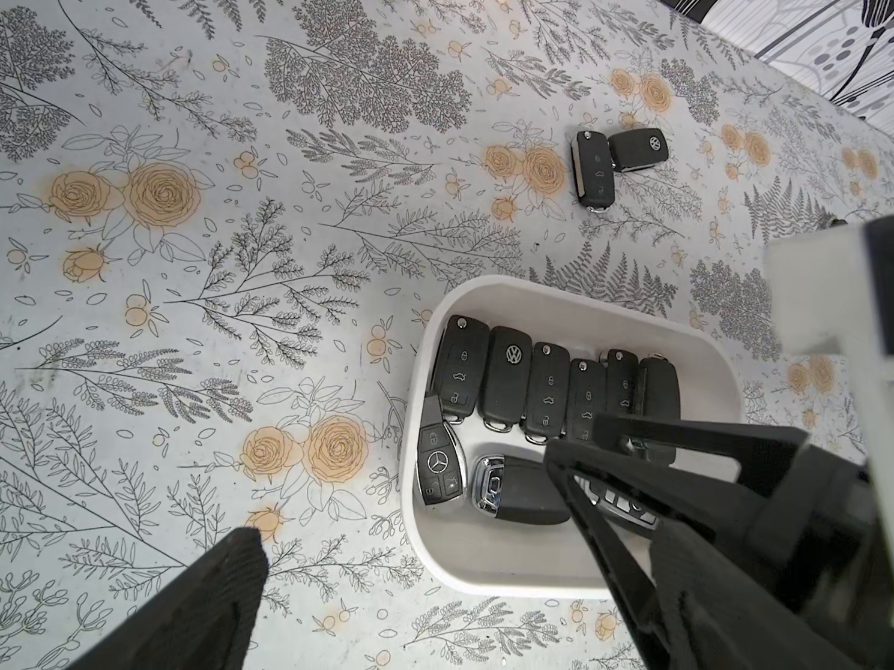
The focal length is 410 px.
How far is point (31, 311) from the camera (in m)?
0.221
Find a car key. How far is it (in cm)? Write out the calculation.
Location: (510, 358)
Edges: (484, 376), (527, 383)
Apparent size = √((527 - 484)² + (383 - 376)²) = 44 px
Actual size ≈ 3.3 cm
Distance from the camera = focal length × actual size / apparent size = 410 × 3.3 / 44 = 30.8 cm
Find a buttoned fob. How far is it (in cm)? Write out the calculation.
Location: (438, 448)
Edges: (430, 395), (444, 501)
Apparent size = √((444 - 430)² + (501 - 395)²) = 107 px
Actual size ≈ 6.5 cm
Distance from the camera = focal length × actual size / apparent size = 410 × 6.5 / 107 = 24.9 cm
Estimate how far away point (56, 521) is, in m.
0.210
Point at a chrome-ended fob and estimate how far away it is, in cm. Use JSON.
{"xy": [458, 371], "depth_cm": 27.6}
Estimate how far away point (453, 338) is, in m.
0.280
